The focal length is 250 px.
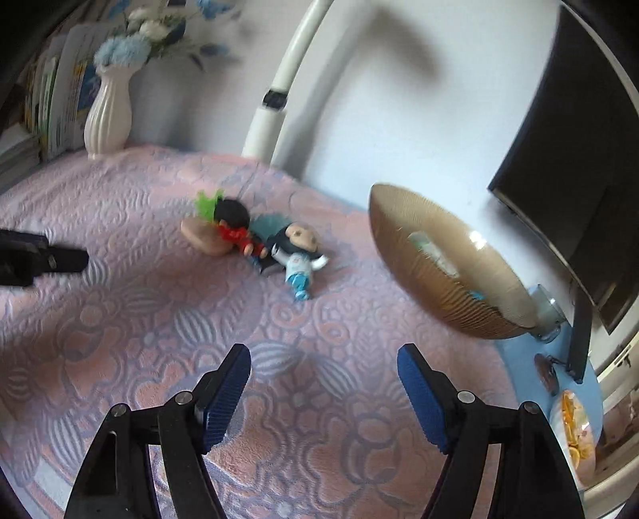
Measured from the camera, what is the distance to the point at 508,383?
20.8 centimetres

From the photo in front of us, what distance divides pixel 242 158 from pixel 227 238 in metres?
0.208

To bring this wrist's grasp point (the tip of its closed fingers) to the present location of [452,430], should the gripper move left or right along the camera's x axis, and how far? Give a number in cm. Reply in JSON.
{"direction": "right", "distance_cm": 4.0}

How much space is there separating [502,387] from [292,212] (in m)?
0.324

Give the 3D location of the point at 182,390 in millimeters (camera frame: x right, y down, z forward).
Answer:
(-75, 59, 109)

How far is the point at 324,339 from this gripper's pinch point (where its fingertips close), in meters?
0.046

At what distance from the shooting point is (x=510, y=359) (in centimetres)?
27.3

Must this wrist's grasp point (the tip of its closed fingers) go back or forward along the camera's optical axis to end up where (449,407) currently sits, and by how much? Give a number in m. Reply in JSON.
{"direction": "back", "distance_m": 0.064}

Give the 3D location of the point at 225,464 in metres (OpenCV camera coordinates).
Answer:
(-0.047, 0.089, 0.090)

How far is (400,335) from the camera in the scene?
0.207 m

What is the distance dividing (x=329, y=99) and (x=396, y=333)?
0.378 meters

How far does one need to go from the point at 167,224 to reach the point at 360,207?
34.7cm

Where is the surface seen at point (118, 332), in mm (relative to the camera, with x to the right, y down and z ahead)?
(-124, 31, 110)

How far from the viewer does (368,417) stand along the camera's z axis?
0.139 meters

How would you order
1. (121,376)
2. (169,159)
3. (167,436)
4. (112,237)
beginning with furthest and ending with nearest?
(169,159), (112,237), (121,376), (167,436)

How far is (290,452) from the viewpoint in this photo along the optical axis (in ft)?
0.351

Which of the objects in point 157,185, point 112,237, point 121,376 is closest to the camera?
point 121,376

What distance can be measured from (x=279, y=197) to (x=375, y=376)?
0.774ft

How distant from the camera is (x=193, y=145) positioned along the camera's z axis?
391 mm

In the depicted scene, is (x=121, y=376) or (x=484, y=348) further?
(x=484, y=348)

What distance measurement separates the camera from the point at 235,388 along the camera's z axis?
86 millimetres

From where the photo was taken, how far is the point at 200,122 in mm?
361

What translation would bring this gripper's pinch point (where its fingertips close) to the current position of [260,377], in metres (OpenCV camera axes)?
(-0.037, 0.020, 0.005)

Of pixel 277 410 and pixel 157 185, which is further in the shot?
pixel 157 185

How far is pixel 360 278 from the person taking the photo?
24.9cm

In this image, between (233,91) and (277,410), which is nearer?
(277,410)

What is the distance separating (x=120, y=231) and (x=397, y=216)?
36.3cm
